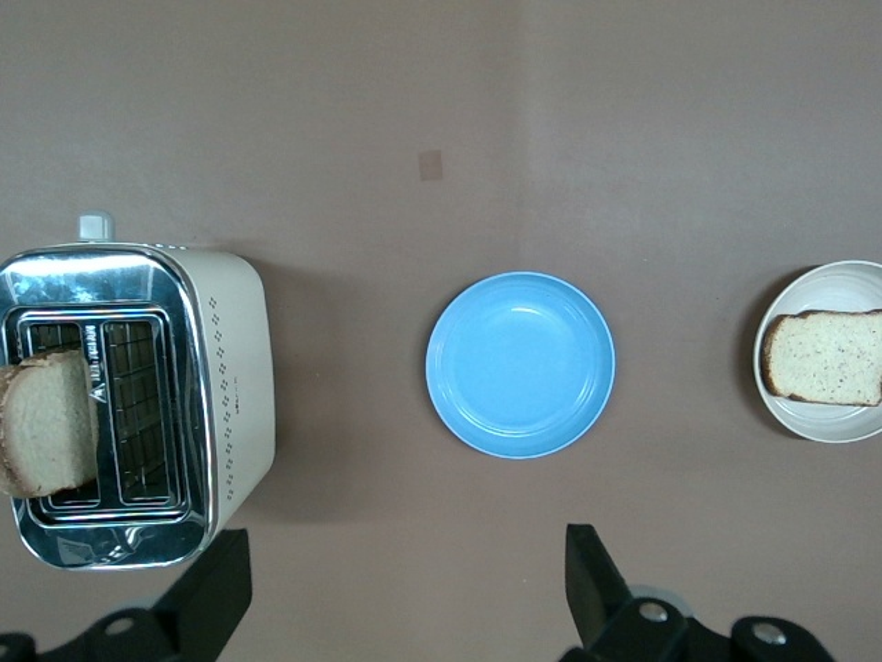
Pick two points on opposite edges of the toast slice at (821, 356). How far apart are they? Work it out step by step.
Real size: about 10.1 cm
Opposite edges: (821, 311), (821, 403)
Size in the image = 403 - 311 = 92 px
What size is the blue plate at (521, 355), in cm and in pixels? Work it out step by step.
Real size: about 19.8 cm
Opposite edges: (426, 365), (613, 365)
Size in the image = 613 - 426 = 187 px
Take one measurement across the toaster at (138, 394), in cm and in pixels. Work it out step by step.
Real size: about 24.7 cm
Opposite edges: (127, 243), (152, 566)
Size in the image = sqrt((152 - 127)^2 + (566 - 243)^2) = 324 px
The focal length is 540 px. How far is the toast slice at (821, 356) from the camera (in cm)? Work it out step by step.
Distance from the camera = focal length * real size / size in the image = 540 * 10.1 / 92 = 59.3 cm
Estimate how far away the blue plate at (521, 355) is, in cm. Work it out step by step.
Distance from the camera = focal length * real size / size in the image = 540 * 19.8 / 187 = 57.2 cm
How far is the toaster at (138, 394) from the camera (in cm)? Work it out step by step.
Distance from the camera = focal length * real size / size in the image = 540 * 24.7 / 324 = 41.2 cm
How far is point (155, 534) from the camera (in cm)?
40.6
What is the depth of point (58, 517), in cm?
39.9
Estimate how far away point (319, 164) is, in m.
0.55
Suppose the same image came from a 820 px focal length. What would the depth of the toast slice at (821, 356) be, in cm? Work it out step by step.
Distance from the camera = focal length * real size / size in the image = 820 * 10.1 / 92 = 90.0 cm
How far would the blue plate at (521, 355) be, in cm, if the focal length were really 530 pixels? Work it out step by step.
Distance from the camera = focal length * real size / size in the image = 530 * 19.8 / 187 = 56.1 cm
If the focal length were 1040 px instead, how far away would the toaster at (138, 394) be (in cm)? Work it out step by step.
Distance from the camera = focal length * real size / size in the image = 1040 * 24.7 / 324 = 79.3 cm
